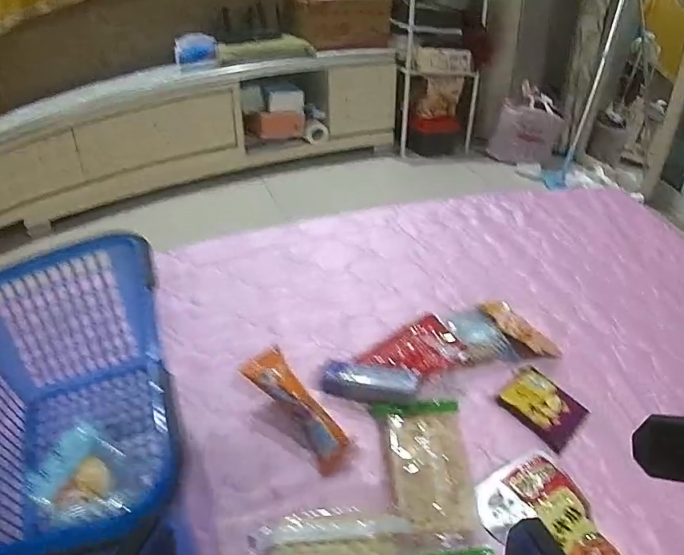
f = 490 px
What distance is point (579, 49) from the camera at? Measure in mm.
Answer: That's 1722 millimetres.
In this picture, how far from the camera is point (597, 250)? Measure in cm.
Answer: Estimated at 58.0 centimetres.
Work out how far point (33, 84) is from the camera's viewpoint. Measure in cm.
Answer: About 148.5 centimetres from the camera.
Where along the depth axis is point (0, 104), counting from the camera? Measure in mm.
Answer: Approximately 1461 millimetres.
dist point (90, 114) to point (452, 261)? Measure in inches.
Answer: Straight line: 51.9 inches.
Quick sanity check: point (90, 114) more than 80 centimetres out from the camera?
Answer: yes
